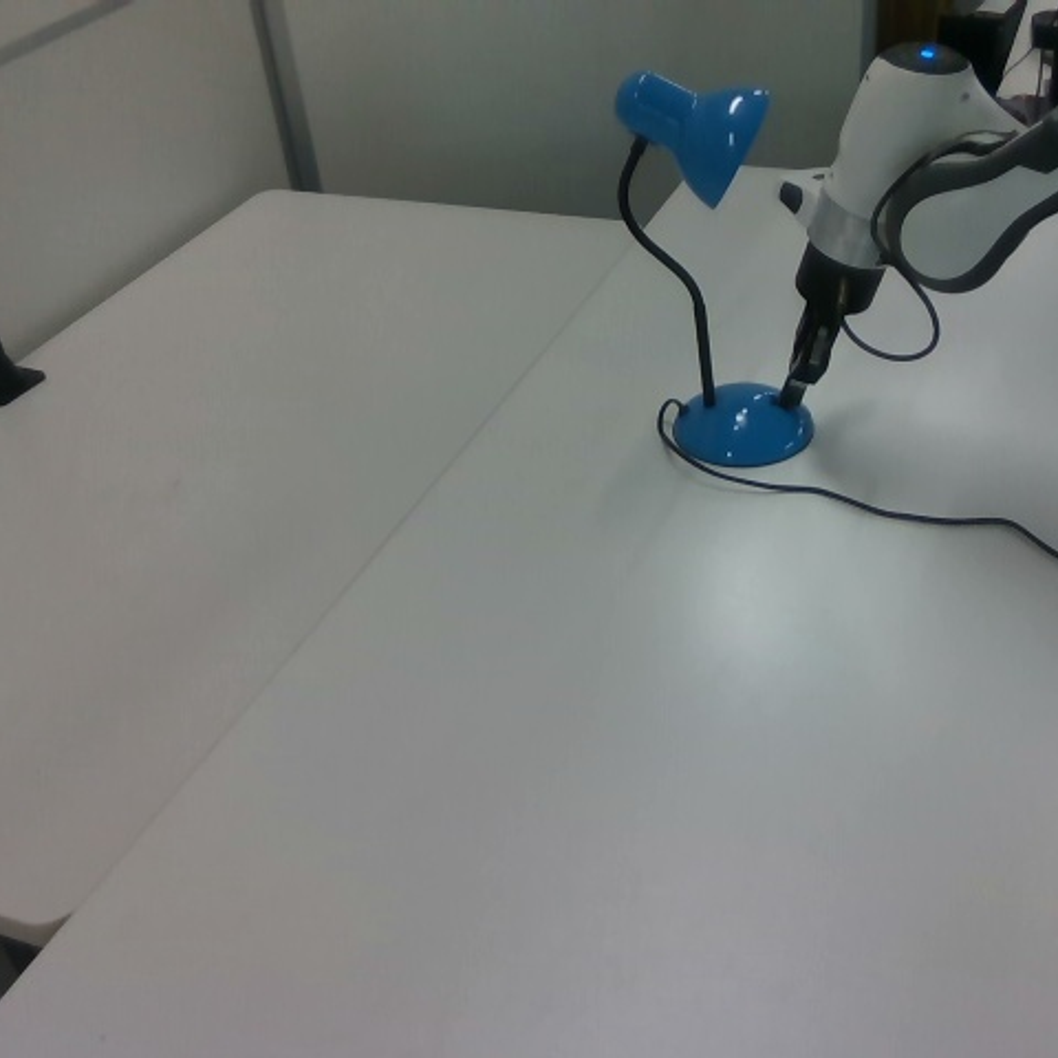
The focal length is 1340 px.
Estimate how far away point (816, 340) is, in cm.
122.3
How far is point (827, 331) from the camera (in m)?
1.22
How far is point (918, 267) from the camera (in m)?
1.04
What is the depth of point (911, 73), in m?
1.06
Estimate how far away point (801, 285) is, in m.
1.22
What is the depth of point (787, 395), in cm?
130.7
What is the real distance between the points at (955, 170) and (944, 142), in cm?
9.5
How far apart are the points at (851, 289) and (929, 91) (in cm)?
19.1
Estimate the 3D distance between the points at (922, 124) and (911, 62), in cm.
4.8
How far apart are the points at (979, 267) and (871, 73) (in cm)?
19.2
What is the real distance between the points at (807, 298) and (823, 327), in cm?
3.0
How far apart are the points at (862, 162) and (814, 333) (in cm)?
17.1
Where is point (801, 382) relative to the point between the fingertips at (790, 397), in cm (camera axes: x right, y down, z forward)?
0.7, -1.2, -2.8
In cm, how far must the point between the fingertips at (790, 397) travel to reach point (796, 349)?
7.1
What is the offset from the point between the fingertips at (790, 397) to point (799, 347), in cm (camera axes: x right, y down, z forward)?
0.0, -4.2, -6.1
